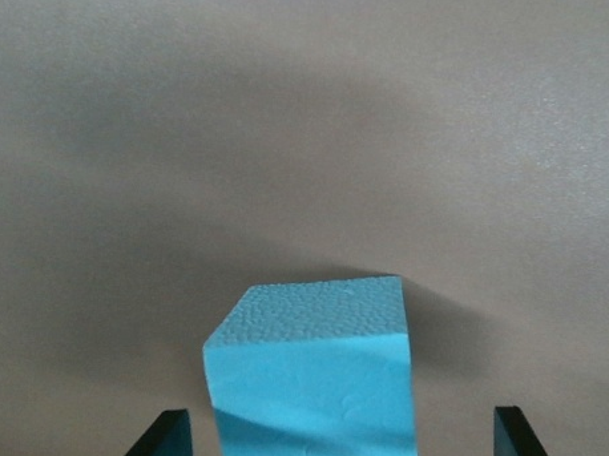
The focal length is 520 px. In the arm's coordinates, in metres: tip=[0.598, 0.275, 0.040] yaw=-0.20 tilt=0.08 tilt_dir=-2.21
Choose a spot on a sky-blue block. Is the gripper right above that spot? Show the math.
Sky-blue block: pixel (315, 426)
Going straight down, the gripper lands at: (344, 415)
Gap right in the image ≈ -0.006 m
Gap up in the image ≈ 0.009 m, after correcting for the viewing angle (in raw pixels, the point is below the landing spot)
Image right, in the arm's axes = (cos(yaw), sin(yaw)) = (cos(-0.20), sin(-0.20)) = (0.980, -0.199)
Image up, in the arm's axes = (-sin(yaw), cos(yaw)) = (0.199, 0.980)
Move = gap right × image right + gap up × image up = -0.006 × (0.980, -0.199) + 0.009 × (0.199, 0.980) = (-0.004, 0.010) m
Target = tip + move = (0.598, 0.275) + (-0.004, 0.010) = (0.594, 0.285) m
Length of the move = √((-0.004)² + 0.010²) = 0.011 m
Lined up (within 0.02 m)? 0.011 < 0.02, so yes
